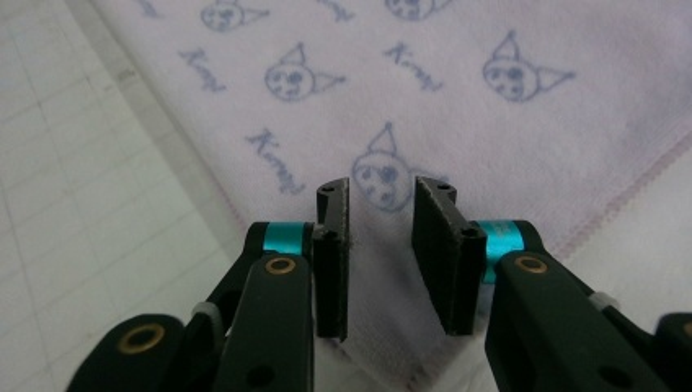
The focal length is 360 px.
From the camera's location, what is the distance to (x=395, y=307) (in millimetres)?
91

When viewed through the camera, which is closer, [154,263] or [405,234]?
[405,234]

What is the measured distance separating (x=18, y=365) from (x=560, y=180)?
174 millimetres

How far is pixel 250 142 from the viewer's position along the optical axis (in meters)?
0.129

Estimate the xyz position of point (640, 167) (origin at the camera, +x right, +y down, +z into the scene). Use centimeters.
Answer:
(8.4, -0.8, 10.0)

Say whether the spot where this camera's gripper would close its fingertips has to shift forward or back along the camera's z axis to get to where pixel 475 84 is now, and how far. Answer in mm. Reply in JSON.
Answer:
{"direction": "forward", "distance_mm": 20}

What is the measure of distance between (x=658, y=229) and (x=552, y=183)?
0.043 meters

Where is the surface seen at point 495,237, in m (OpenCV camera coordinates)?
(0.033, 0.009, 0.079)

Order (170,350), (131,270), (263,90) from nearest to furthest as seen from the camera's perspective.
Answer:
1. (170,350)
2. (131,270)
3. (263,90)

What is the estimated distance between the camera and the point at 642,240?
0.110 m

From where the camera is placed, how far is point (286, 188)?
0.115m

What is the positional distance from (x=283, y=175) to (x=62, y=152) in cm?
10.3

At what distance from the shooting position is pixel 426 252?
88mm

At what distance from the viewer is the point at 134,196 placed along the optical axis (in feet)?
0.441

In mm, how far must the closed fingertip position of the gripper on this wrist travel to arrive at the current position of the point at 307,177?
25

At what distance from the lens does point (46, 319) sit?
0.382 feet

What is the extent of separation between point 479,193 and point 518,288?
4.5cm

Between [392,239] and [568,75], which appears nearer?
[392,239]

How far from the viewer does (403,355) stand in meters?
0.086

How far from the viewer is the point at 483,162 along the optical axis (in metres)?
0.110

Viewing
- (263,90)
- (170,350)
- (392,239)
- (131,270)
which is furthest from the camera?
(263,90)

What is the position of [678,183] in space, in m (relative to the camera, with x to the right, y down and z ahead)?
(0.110, -0.004, 0.117)

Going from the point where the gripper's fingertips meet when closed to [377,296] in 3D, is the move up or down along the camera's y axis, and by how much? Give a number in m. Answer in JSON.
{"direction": "down", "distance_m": 0.020}

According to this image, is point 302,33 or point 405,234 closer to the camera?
point 405,234

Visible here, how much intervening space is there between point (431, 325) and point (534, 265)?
0.030 m

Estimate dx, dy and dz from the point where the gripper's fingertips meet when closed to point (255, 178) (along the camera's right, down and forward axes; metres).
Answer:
(-0.039, -0.012, 0.006)

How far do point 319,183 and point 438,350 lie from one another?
0.194ft
